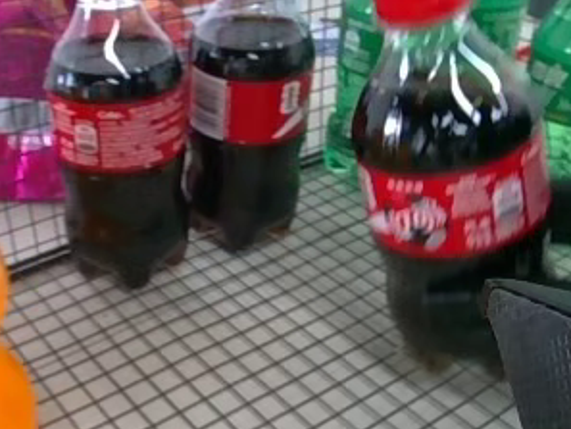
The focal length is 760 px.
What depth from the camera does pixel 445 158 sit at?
10.13 inches

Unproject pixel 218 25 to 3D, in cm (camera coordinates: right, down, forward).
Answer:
(-3.1, -8.5, 34.4)

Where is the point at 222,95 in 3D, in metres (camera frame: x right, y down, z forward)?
(-0.029, -0.054, 0.343)

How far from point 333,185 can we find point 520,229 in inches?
8.00

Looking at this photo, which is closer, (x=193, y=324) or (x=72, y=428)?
(x=72, y=428)

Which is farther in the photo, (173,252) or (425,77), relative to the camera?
(173,252)

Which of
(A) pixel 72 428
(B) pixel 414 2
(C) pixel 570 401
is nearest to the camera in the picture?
(C) pixel 570 401

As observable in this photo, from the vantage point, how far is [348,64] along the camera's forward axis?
439mm

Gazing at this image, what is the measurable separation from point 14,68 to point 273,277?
0.19 m

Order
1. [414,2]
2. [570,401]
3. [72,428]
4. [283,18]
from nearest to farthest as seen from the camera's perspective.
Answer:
[570,401], [414,2], [72,428], [283,18]

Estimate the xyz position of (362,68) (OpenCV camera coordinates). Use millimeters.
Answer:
(41, -81, 434)

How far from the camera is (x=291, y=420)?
1.005 ft

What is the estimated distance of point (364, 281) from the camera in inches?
15.38

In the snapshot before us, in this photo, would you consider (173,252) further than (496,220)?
Yes

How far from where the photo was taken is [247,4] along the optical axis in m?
0.34

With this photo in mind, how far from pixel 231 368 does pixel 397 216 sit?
107mm

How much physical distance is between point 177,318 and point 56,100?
0.12 meters

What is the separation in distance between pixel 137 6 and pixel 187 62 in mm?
45

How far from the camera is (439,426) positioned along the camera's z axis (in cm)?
30.9

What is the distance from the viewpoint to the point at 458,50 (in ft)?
0.85

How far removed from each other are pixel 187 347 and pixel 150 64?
125 millimetres

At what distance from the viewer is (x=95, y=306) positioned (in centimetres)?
35.5

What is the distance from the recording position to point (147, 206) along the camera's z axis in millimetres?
338
